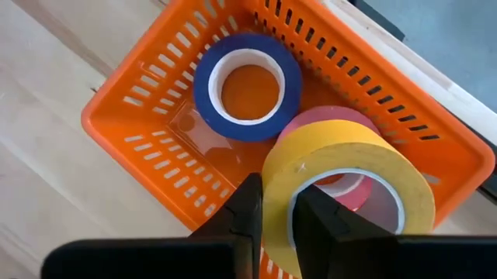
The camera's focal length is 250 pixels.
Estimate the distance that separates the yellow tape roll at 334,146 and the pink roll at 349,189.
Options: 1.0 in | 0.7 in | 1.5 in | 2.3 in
1.5 in
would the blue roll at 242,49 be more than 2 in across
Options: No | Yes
Yes
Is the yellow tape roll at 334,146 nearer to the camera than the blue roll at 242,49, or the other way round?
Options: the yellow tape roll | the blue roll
the yellow tape roll
